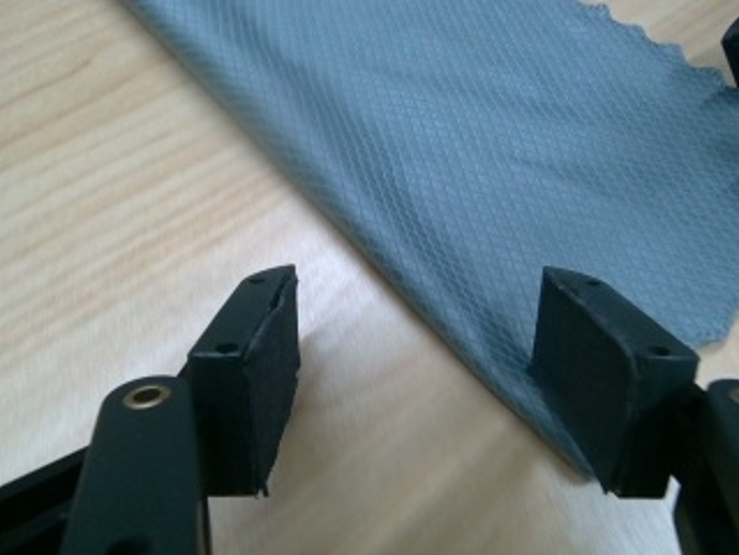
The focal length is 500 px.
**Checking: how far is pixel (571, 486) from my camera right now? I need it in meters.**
Pixel (571, 486) sits about 0.095 meters away.

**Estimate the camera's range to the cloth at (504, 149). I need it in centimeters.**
13.5 centimeters, roughly.

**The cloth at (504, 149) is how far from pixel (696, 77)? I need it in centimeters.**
Straight line: 7.1 centimeters.

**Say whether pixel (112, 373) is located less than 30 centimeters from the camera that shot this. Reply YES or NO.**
YES.

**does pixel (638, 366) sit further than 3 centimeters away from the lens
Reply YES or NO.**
YES.

